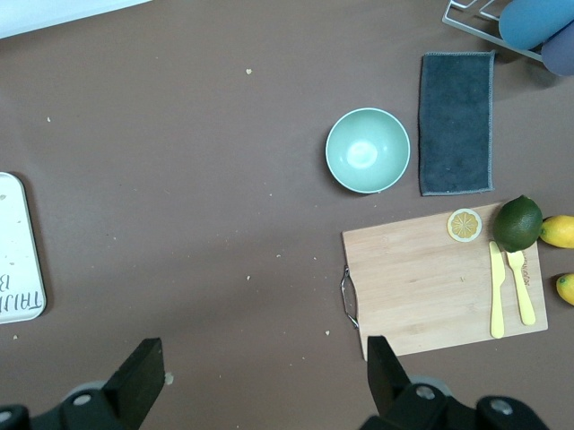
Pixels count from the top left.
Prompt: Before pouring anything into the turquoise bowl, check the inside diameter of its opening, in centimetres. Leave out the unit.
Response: 12.5

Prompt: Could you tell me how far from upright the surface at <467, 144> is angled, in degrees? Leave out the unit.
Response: 90

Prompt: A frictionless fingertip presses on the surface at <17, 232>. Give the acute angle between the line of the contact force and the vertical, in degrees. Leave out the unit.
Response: 2

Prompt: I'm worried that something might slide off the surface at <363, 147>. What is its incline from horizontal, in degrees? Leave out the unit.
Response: 5

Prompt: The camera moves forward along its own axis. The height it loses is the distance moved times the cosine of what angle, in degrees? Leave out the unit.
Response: 4

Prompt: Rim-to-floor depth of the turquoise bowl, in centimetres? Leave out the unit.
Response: 3.5

